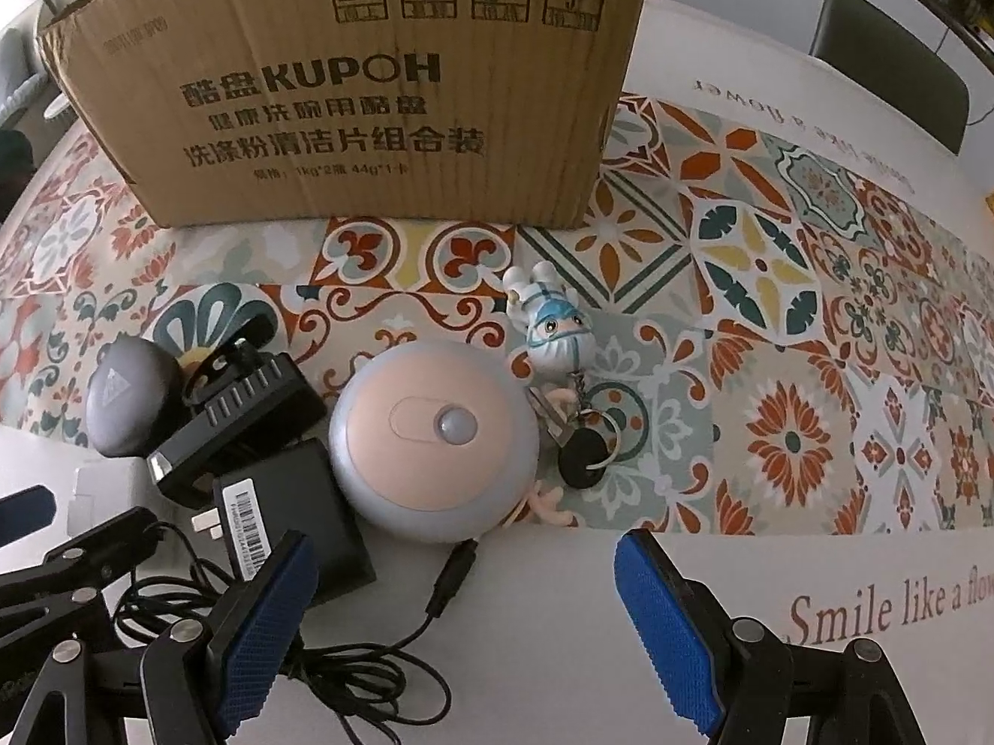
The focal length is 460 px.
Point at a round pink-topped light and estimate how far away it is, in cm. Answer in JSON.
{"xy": [437, 439], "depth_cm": 13.9}
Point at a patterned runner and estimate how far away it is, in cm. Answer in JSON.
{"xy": [797, 349], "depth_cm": 18.8}
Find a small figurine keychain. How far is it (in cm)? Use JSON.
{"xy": [557, 334], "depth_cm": 16.0}
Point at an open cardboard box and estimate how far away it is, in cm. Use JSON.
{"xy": [384, 86], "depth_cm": 12.9}
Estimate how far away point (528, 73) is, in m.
0.121
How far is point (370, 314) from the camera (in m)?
0.191
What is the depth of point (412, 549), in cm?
16.1
